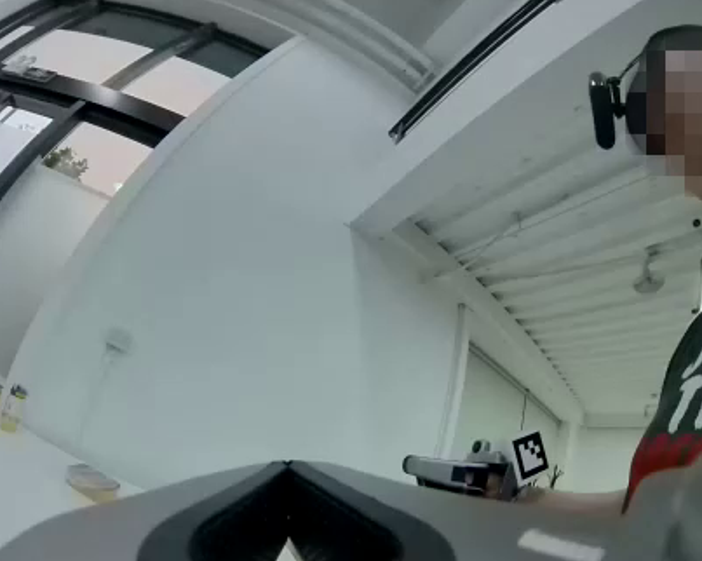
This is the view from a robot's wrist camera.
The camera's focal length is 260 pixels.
**Question:** Work out how far the surface at (190,354) is from the camera's viewpoint.
A. 88.7 centimeters
B. 317.7 centimeters
C. 167.9 centimeters
D. 601.0 centimeters
**Answer:** A

**Question:** How far apart are the surface at (138,215) and the surface at (453,469) in real space, point to point?
A. 137.9 centimeters
B. 73.3 centimeters
**Answer:** A

**Question:** Compute the norm of the vector from the surface at (236,420) to the surface at (413,225).
A. 156.5 centimeters
B. 577.3 centimeters
C. 1109.0 centimeters
D. 300.6 centimeters
**Answer:** A

**Question:** Along the viewing direction, how far away is the surface at (236,420)?
A. 171.3 centimeters
B. 46.0 centimeters
C. 330.7 centimeters
D. 88.8 centimeters
**Answer:** D

**Question:** I'd like to know the distance between the surface at (385,375) and the surface at (194,291).
A. 106.9 centimeters
B. 54.1 centimeters
**Answer:** A

**Question:** Depth-wise, how much farther is the surface at (413,225) than the surface at (194,291)?
A. 81.2 centimeters
B. 55.1 centimeters
**Answer:** A

**Question:** please estimate depth for the surface at (138,215)
A. 95.5 centimeters
B. 187.5 centimeters
C. 48.7 centimeters
**Answer:** A

